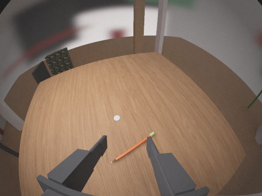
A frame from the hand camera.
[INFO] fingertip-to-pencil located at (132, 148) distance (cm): 9
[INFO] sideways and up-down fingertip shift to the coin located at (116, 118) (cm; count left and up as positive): [+4, +2]
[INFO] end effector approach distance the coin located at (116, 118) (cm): 14
